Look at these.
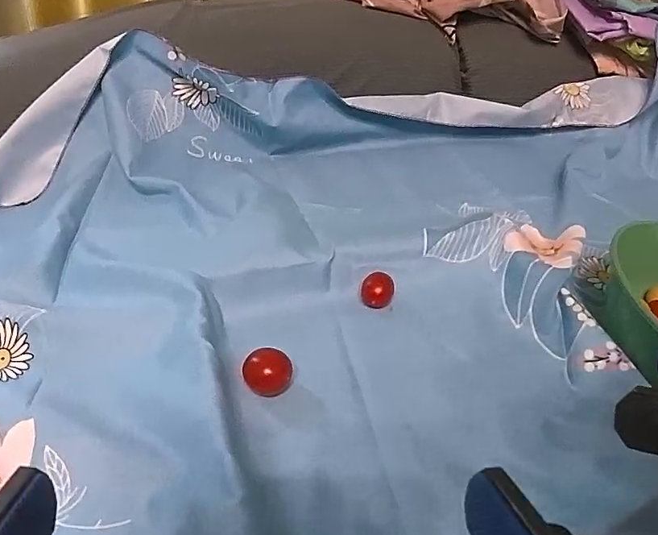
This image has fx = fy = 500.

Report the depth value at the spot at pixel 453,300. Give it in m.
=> 0.399
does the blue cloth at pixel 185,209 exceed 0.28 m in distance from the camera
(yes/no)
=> Yes.
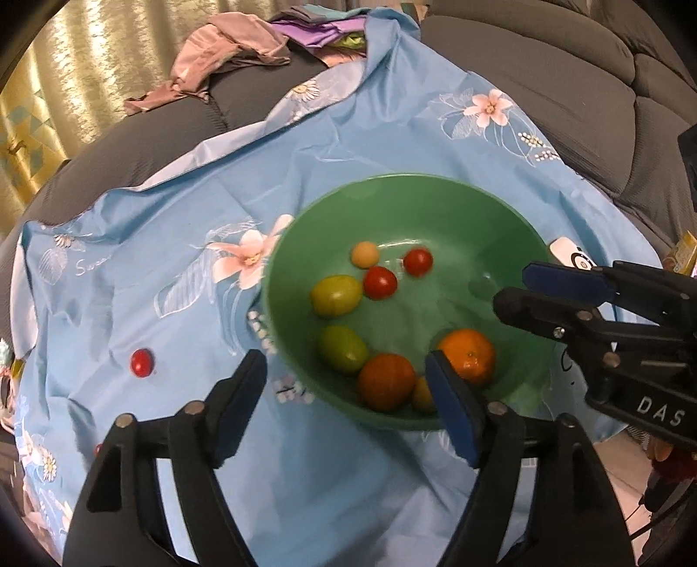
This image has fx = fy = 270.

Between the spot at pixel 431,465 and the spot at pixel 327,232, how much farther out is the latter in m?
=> 0.082
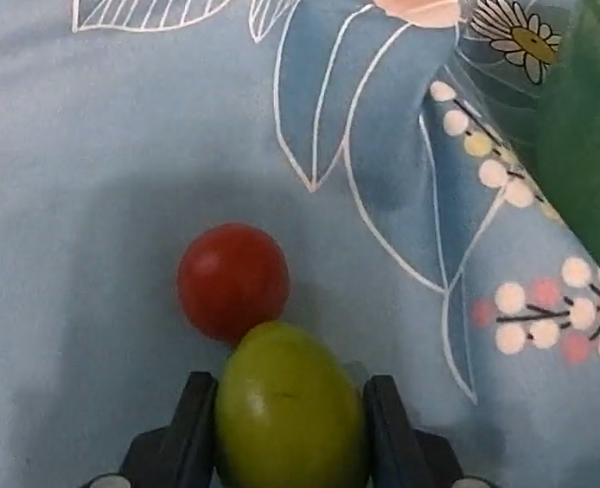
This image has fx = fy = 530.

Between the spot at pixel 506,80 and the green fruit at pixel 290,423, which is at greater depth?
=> spot at pixel 506,80
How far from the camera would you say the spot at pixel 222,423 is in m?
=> 0.102
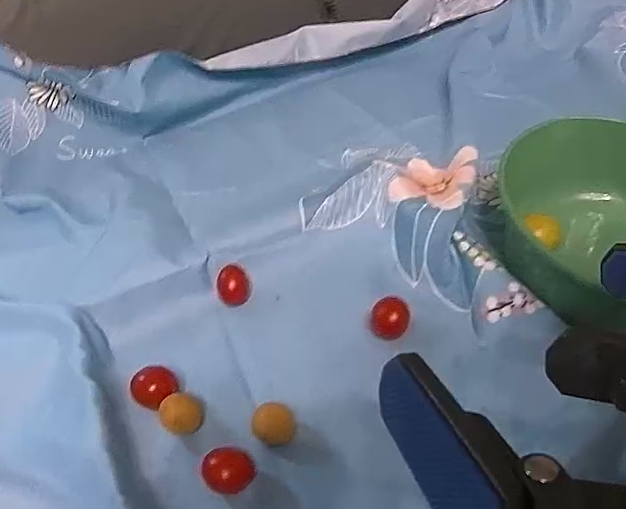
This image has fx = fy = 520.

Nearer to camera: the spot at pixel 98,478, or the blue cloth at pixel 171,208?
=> spot at pixel 98,478
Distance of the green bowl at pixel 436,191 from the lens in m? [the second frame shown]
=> 0.226
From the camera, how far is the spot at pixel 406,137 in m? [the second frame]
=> 0.457
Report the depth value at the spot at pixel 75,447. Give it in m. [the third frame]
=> 0.115
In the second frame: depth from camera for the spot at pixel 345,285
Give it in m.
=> 0.222
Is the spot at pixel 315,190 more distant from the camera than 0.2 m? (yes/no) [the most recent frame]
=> Yes.
